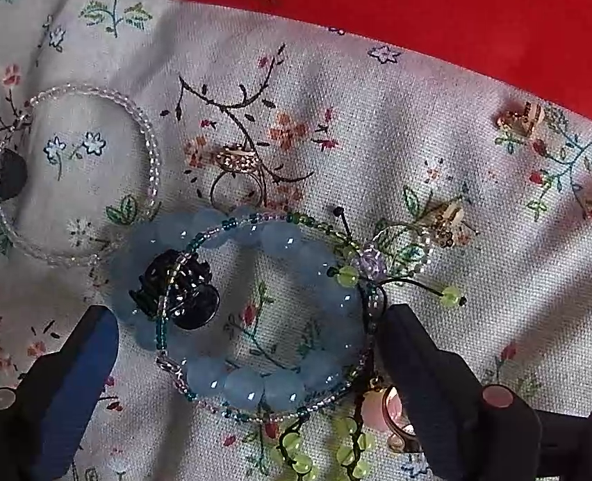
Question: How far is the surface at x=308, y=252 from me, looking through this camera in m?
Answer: 0.122 m

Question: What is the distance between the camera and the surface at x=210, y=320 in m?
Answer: 0.123 m

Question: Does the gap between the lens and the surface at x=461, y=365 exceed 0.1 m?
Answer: Nope

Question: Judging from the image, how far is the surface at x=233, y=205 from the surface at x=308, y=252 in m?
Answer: 0.026 m

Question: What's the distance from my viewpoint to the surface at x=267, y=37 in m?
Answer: 0.125 m

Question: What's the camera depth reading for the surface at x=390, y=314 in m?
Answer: 0.107 m

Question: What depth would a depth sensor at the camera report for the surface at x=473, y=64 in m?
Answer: 0.112 m

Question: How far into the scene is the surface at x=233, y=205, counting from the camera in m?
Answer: 0.126 m

